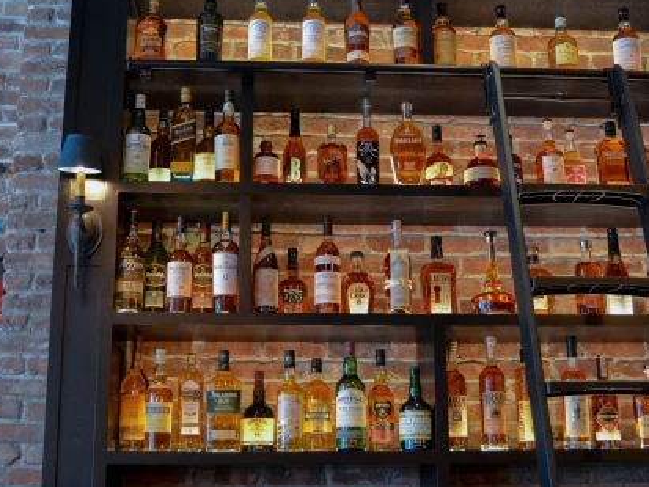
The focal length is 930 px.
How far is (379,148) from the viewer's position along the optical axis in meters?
3.31

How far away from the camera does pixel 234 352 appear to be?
312 cm

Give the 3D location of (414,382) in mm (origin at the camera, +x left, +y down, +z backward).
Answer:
(-284, 442, -2943)

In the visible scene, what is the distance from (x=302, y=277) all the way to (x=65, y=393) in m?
0.90

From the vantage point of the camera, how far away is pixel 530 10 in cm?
335

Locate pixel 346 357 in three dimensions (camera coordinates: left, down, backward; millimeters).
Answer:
(-71, 369, -2997)

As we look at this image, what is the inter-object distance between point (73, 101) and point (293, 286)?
0.91 m

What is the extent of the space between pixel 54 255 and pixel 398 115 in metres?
1.32

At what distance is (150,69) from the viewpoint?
299cm

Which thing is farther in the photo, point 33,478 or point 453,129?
point 453,129

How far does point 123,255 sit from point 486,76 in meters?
1.27

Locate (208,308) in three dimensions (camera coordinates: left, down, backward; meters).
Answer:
(0.38, 0.21, -3.04)

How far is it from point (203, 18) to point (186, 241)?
0.75 m

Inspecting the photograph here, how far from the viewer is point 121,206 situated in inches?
116

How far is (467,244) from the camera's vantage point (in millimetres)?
3276

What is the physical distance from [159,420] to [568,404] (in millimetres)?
1296

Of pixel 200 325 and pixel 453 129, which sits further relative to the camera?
pixel 453 129

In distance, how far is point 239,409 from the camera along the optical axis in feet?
9.39

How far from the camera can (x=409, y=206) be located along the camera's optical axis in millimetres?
3066

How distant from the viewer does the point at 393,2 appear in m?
3.27
